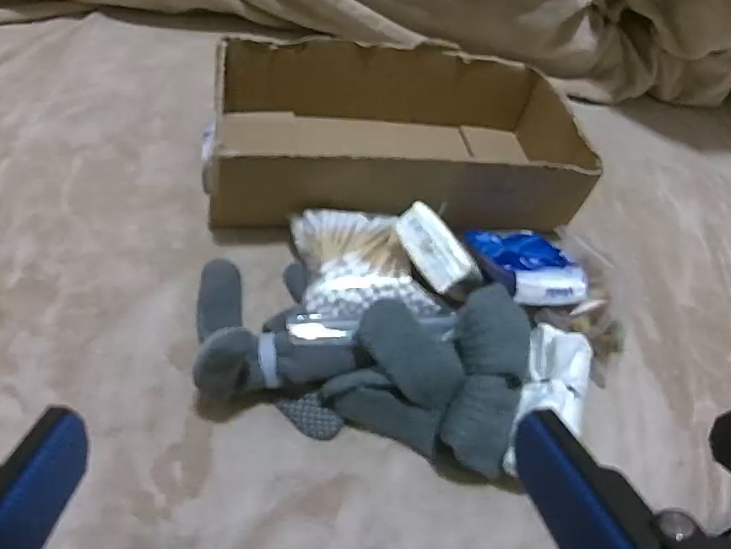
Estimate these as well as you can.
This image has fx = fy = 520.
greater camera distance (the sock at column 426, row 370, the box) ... The box.
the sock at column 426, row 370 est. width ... 28 mm.
